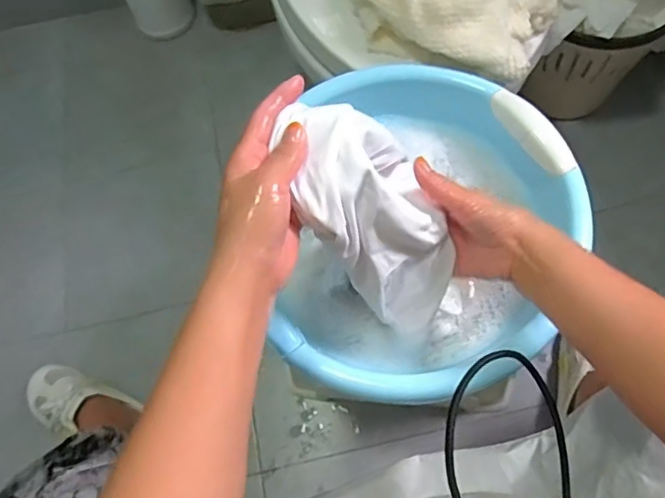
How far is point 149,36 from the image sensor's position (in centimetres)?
121.2

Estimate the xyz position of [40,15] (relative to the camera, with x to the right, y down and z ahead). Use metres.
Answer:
(-0.639, -0.514, 1.257)

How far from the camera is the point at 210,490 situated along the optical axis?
31.1 centimetres

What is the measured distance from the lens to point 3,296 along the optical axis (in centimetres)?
103.5

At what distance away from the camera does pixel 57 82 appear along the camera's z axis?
1187mm

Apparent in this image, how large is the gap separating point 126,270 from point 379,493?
0.685 metres

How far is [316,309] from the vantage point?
0.582 metres

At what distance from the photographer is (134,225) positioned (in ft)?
3.594

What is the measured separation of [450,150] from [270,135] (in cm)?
29.5

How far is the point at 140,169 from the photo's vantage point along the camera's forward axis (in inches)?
43.91

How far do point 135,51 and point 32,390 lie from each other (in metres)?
0.707

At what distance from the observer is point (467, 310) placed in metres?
0.573

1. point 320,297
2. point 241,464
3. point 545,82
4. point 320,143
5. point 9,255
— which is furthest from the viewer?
point 9,255

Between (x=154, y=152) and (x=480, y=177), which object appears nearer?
(x=480, y=177)

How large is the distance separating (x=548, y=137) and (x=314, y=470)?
63.4 centimetres

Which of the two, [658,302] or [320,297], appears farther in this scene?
[320,297]

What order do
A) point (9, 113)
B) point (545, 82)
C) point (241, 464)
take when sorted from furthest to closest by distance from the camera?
point (9, 113)
point (545, 82)
point (241, 464)

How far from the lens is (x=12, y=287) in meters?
1.039

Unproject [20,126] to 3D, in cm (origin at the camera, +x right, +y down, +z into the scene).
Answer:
(-62.5, -24.7, 115.8)

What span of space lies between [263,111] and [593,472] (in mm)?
421

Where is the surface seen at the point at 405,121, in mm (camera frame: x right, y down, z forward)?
(86, -150, 652)

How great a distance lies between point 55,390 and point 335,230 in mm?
697
